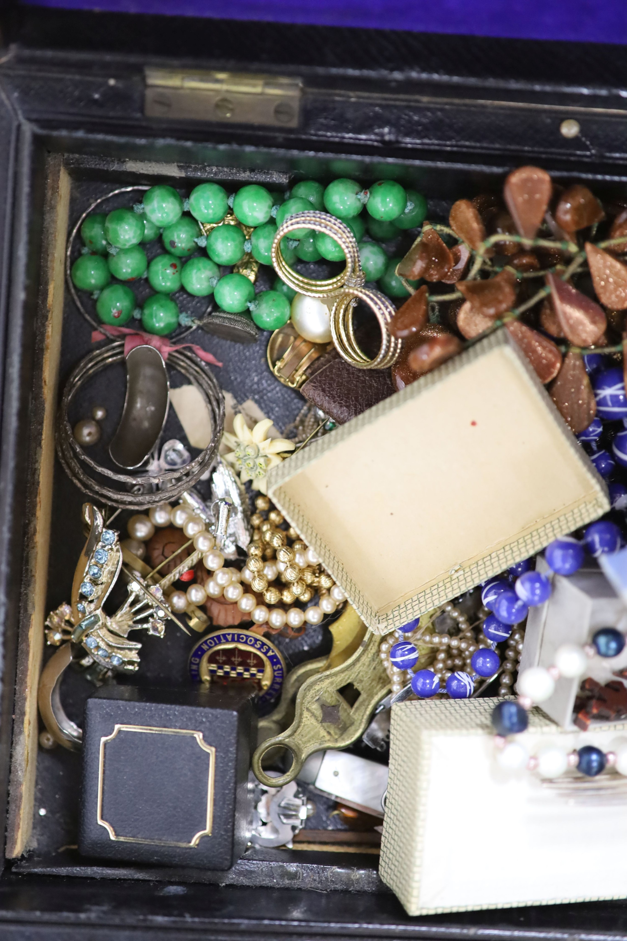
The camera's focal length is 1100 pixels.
How far is the brass hinge at pixel (223, 96) from the cream cardboard box at pixel (440, 486)? Give it in cm. Leave out the unit.
=> 12.9
How far is point (399, 138) from point (432, 500)? Give it in cm. Leave out the unit.
=> 10.6
How far is point (479, 21) from point (539, 651)? Give it in cm. Leave out the unit.
=> 18.7
